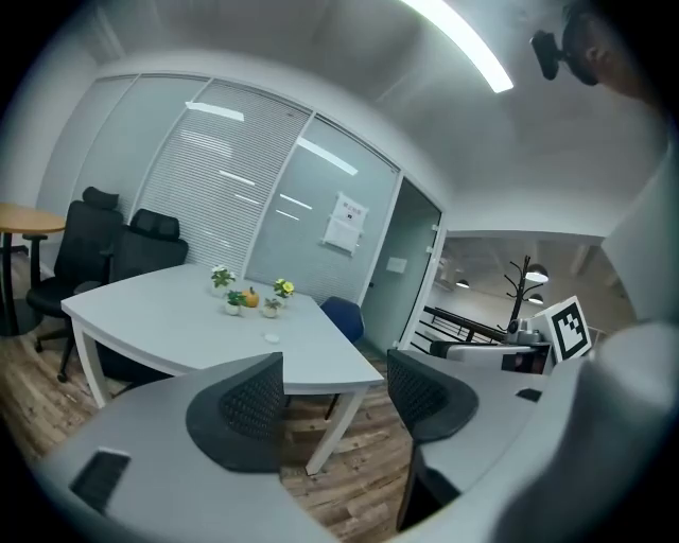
For the point at <297, 221> and the point at <210, 281>, how much farther from the camera is the first? Round it.
about 0.5 m
Given the point at <318, 214> and the point at <383, 267>, return the one farther from the camera.
the point at <383, 267>
Give the depth of the point at <375, 284> relative to the camera. Round it.
about 2.6 m
Can you tell how far the point at <372, 174> is from the camera? Round it.
about 1.5 m
How far is the point at <219, 318> from me, looking through this camera? Round it.
about 0.5 m
how far away is the point at <210, 281> from the point at <375, 284>
Round it.
about 2.2 m
